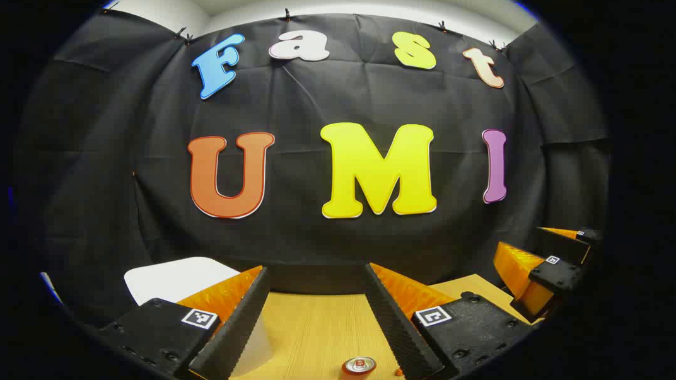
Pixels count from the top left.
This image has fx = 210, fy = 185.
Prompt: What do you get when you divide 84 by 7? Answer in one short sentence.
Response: 84 divided by 7 is 12.

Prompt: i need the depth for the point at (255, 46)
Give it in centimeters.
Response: Approx. 56.4cm

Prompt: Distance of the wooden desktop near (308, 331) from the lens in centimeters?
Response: Approx. 41.3cm

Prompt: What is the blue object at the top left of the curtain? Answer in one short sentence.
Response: It is a blue letter F.

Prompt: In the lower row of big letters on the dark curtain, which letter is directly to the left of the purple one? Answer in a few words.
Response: The yellow M

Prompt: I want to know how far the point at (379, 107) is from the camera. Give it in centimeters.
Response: Approx. 56.8cm

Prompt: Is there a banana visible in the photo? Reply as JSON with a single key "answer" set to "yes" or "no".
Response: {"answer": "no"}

